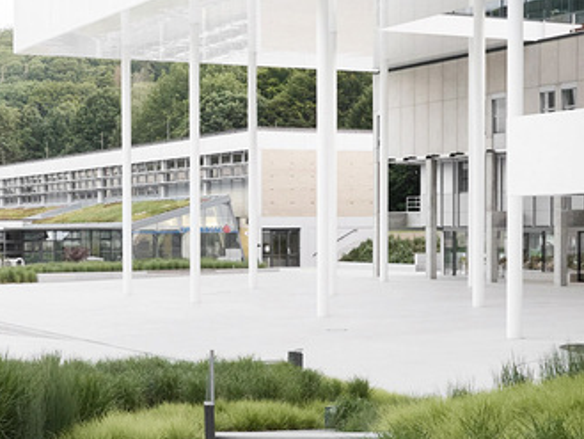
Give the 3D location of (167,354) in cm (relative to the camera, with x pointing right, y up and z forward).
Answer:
(-223, -243, 2072)

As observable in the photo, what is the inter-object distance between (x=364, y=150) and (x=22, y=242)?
20889 mm

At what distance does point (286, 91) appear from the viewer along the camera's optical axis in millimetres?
80854

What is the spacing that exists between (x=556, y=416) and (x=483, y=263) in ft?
73.2

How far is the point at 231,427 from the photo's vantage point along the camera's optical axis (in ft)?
41.3

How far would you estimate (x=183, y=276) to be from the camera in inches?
1897

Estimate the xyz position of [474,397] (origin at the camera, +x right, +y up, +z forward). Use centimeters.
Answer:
(146, -146, 972)

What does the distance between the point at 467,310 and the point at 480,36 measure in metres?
7.10

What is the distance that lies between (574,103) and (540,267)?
691 centimetres

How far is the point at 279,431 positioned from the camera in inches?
498

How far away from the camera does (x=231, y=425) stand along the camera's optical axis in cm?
1263

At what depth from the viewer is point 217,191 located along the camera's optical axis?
59.6 meters

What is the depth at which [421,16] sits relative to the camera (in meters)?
31.4

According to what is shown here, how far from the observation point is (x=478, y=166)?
94.5 ft

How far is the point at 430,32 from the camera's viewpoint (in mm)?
36213

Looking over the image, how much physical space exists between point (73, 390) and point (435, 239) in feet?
103

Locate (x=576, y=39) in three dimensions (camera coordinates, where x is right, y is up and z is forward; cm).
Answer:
(788, 501, 3547)
